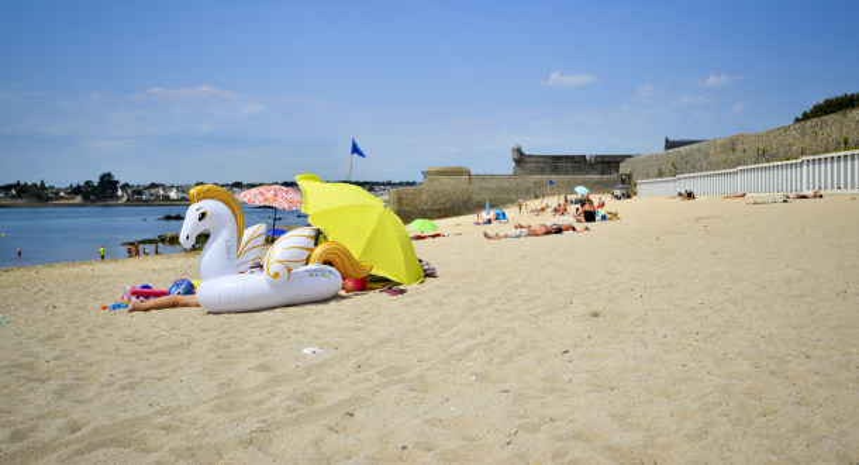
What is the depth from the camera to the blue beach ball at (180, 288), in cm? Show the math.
Edges: (168, 288), (195, 288)
Physical span across the line of sight ≈ 38.7 cm
Span in the image = 195 - 168 = 27 px
Focal length ≈ 490 px
Depth = focal length · physical span / span in the image = 490 · 38.7 / 27 = 702.3 cm
